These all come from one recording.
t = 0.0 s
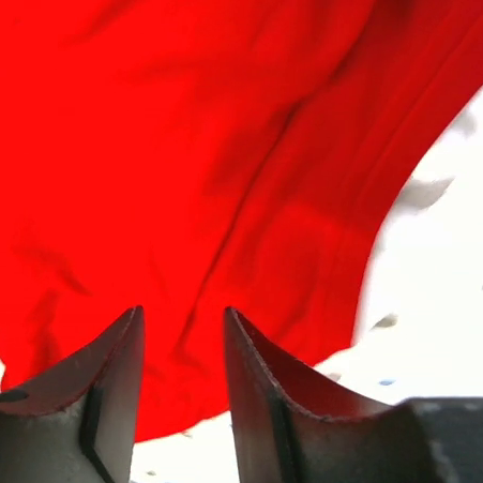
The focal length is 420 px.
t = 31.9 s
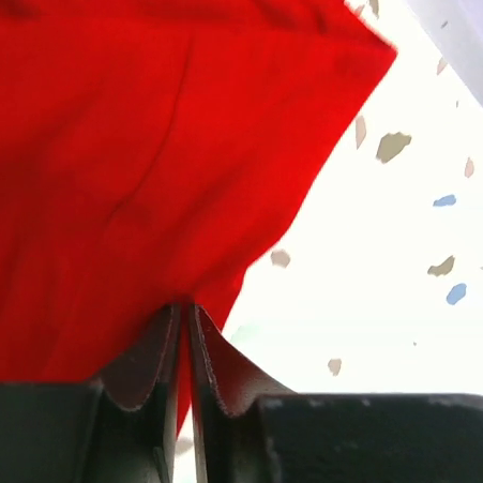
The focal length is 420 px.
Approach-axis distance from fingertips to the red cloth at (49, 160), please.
1.8 cm.

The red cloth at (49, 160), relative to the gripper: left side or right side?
Left.

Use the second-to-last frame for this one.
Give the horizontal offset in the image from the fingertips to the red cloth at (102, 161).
Left by 4.0 cm.

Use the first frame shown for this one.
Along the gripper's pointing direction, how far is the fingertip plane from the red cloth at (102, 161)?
8.8 cm.

